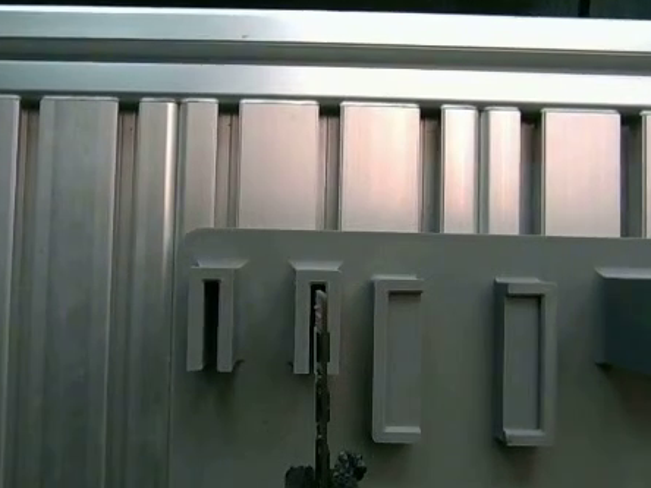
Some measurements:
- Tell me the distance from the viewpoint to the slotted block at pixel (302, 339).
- 20.9cm
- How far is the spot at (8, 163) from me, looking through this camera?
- 21.6cm
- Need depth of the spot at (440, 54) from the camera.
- 23.2cm
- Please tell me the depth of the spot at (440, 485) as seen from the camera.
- 22.0cm
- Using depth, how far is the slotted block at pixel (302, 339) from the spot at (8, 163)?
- 13.3cm
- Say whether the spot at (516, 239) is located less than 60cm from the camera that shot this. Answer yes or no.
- yes
